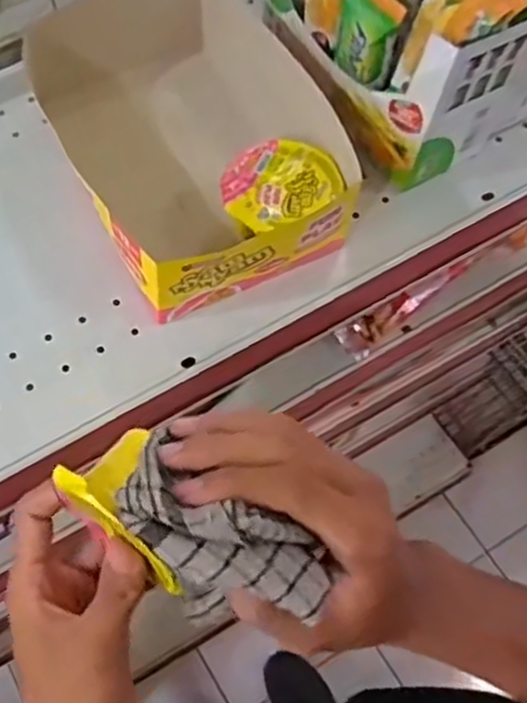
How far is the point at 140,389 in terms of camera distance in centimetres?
44.9

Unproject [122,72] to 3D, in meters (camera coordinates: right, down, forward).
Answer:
(-0.109, -0.212, 0.542)

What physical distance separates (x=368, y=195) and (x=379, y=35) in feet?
0.36

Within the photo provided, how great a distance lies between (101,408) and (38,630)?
14.6 centimetres

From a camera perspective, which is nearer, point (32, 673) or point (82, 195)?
point (32, 673)

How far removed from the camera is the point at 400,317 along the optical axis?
691mm

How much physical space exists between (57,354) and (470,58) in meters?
0.29

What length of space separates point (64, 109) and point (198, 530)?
0.36 metres

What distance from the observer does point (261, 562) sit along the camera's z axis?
0.29 meters

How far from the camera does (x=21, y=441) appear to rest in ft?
1.41

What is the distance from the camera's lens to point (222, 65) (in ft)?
1.79

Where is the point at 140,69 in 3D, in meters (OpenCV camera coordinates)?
(-0.095, -0.216, 0.545)

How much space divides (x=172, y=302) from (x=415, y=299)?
318mm

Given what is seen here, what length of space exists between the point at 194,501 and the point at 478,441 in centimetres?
125.5

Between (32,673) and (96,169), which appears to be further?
(96,169)

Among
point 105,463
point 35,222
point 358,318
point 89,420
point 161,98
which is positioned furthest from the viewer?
point 358,318

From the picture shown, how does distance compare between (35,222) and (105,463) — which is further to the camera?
(35,222)

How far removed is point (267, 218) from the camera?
44.6 centimetres

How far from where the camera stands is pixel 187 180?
512mm

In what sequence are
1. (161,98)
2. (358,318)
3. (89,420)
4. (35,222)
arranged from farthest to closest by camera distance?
(358,318), (161,98), (35,222), (89,420)

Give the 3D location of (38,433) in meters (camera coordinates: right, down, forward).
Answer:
(-0.140, 0.051, 0.434)

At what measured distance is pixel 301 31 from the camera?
19.71 inches

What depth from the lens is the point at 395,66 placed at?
46.7 centimetres
